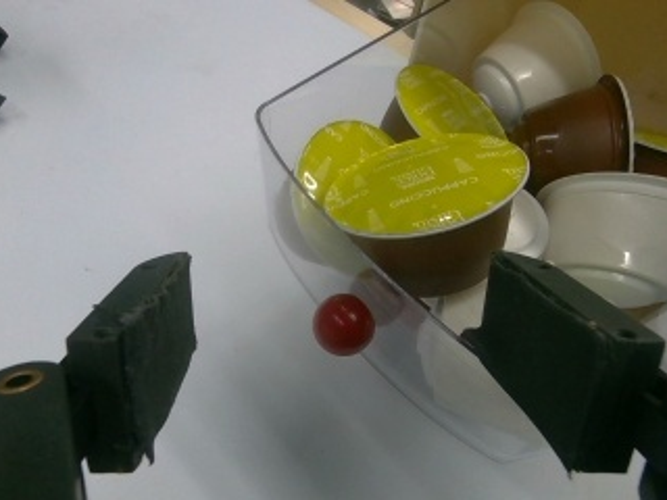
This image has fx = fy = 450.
### Is distance camera to the spot at pixel (157, 409) smaller than 0.1 m? Write 1 for yes and 0 for no.
1

### depth of the spot at pixel (480, 242)
Tell me briefly.
0.113 m, roughly.

### Find the depth of the small red knob @ (344, 321). Tell me briefly.
The small red knob @ (344, 321) sits about 0.107 m away.

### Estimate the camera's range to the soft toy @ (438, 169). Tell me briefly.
I don't see a soft toy.

